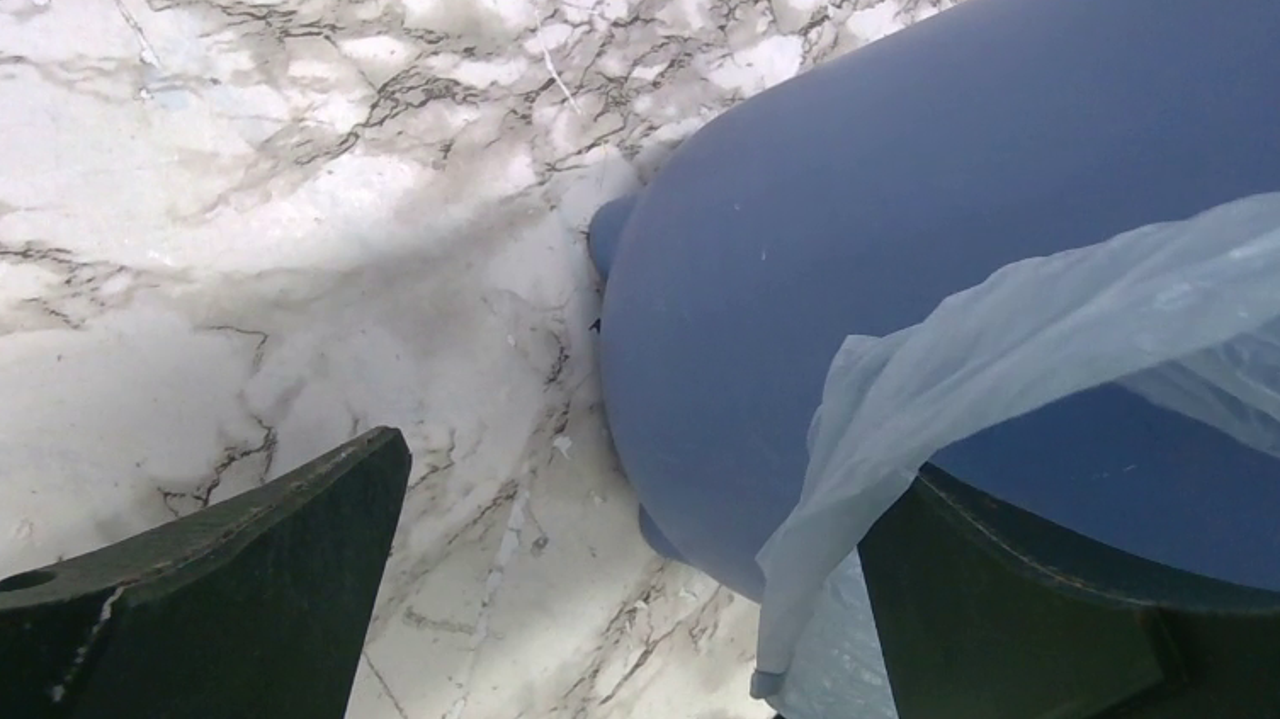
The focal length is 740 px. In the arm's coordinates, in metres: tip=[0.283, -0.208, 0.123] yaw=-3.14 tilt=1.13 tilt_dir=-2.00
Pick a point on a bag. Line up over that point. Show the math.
Bag: pixel (985, 359)
Where the gripper would land: (400, 434)
Offset right in the image ≈ 0.017 m
Offset up in the image ≈ 0.014 m
Image right, in the arm's axes = (cos(yaw), sin(yaw)) = (cos(-3.14), sin(-3.14)) = (-1.000, -0.002)
Image up, in the arm's axes = (-sin(yaw), cos(yaw)) = (0.002, -1.000)
Move = offset right * image right + offset up * image up = 0.017 * (-1.000, -0.002) + 0.014 * (0.002, -1.000) = (-0.017, -0.014) m
New position = tip + move = (0.283, -0.208) + (-0.017, -0.014) = (0.266, -0.222) m
Length of the move = sqrt((-0.017)^2 + (-0.014)^2) = 0.022 m
Lined up before the move (within 0.02 m)? 0.022 >= 0.02, so no
